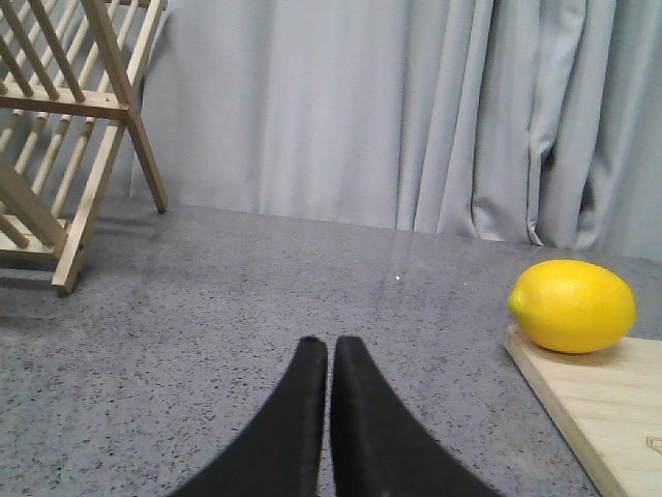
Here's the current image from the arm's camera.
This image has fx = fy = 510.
Operator: does the camera sit more than 400 mm from pixel <282, 81>
Return a boolean.
Robot: True
Operator: Pixel <191, 370> — depth? In millimetres, please.
Robot: Approximately 325 mm.
Operator: Which one is more in the foreground, pixel <448, 240> or pixel <583, 474>?
Robot: Pixel <583, 474>.
Operator: Say whether pixel <476, 295> is located less than 200 mm from the camera that shot this. Return a boolean.
Robot: False
Operator: how much behind pixel <1, 364> is pixel <576, 229>
In millimetres, please.
Robot: Approximately 417 mm.
Operator: Quick check: how far is pixel <282, 81> from pixel <583, 474>? In millimetres, please.
Robot: Approximately 578 mm.
